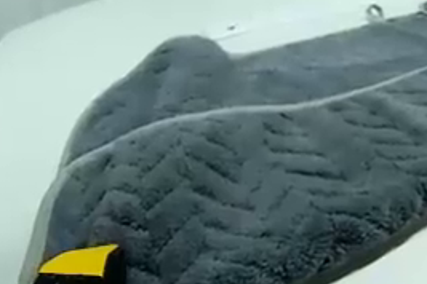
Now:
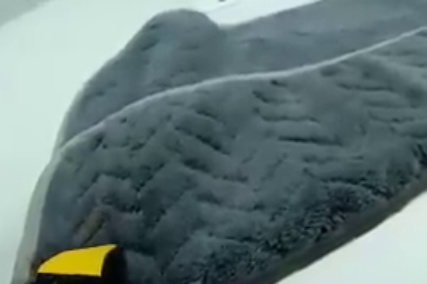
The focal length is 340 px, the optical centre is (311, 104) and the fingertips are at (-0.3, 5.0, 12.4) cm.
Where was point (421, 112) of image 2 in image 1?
[424, 151]
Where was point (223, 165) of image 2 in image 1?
[230, 193]
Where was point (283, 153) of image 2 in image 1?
[290, 185]
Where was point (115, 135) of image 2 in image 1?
[124, 155]
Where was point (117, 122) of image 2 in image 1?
[126, 143]
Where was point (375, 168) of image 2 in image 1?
[378, 204]
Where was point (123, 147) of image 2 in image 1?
[132, 166]
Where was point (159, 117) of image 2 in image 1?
[169, 142]
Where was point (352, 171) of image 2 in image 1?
[357, 206]
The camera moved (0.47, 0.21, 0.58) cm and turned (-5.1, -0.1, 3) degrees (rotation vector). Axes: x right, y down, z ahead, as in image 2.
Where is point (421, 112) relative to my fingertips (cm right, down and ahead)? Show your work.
Same point in image 1: (424, 151)
Lens distortion: small
With the camera's turn undone = (424, 151) rotated by (5.1, 0.1, -3) degrees = (425, 115)
Disparity in x = 425 − 421 = 4 px, too small to triangulate
Depth by eye ≈ 17.1 cm
Right of the camera ≈ 5.7 cm
Down from the camera ≈ 0.4 cm
From the fingertips = (right, down, depth) − fingertips = (5.7, 0.4, 17.1) − (-0.3, 5.0, 12.4) = (6.0, -4.6, 4.7) cm
Between the fingers? no
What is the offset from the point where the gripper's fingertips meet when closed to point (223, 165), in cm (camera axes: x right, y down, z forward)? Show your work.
Same point in image 1: (230, 193)
Lens distortion: small
With the camera's turn undone = (230, 193) rotated by (5.1, 0.1, -3) degrees = (236, 165)
Disparity in x = 236 − 223 = 13 px
Pixels from centre = 236 − 311 = -75 px
Depth = (focal length × move right − pixels from centre × move ahead) ÷ disparity = (340 × 0.47 − (-75) × 0.58) ÷ 13 = (159.8 − (-43.5)) ÷ 13 = 203.3 ÷ 13 = 15.6 cm
Right of the camera ≈ -4.2 cm
Down from the camera ≈ 2.9 cm
From the fingertips = (right, down, depth) − fingertips = (-4.2, 2.9, 15.6) − (-0.3, 5.0, 12.4) = (-3.9, -2.1, 3.2) cm
Between the fingers? no
